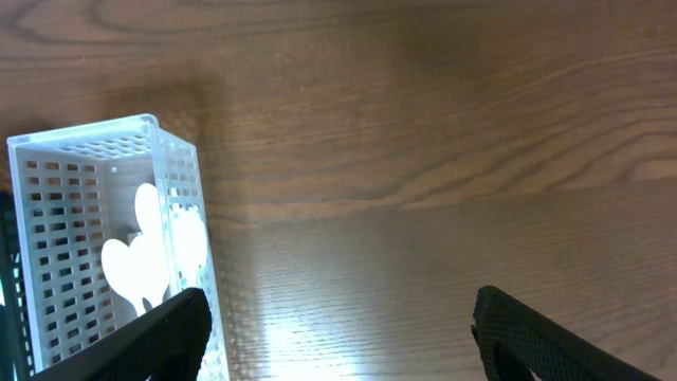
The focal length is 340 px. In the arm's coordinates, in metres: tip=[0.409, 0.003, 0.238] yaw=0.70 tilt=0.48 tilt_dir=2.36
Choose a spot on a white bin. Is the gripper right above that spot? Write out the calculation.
White bin: at (83, 165)
Where the gripper would land: (348, 237)
Error right in the image ≈ -0.258 m
Error up in the image ≈ 0.068 m
Image right, in the arm's axes = (cos(yaw), sin(yaw)) = (cos(0.70), sin(0.70)) = (0.765, 0.644)
Image up, in the arm's axes = (-sin(yaw), cos(yaw)) = (-0.644, 0.765)
Move = error right × image right + error up × image up = -0.258 × (0.765, 0.644) + 0.068 × (-0.644, 0.765) = (-0.241, -0.114) m
Goal = tip + move = (0.409, 0.003) + (-0.241, -0.114) = (0.168, -0.111) m
Length of the move = √((-0.241)² + (-0.114)²) = 0.267 m
Lined up (within 0.02 m)? 0.267 ≥ 0.02, so no
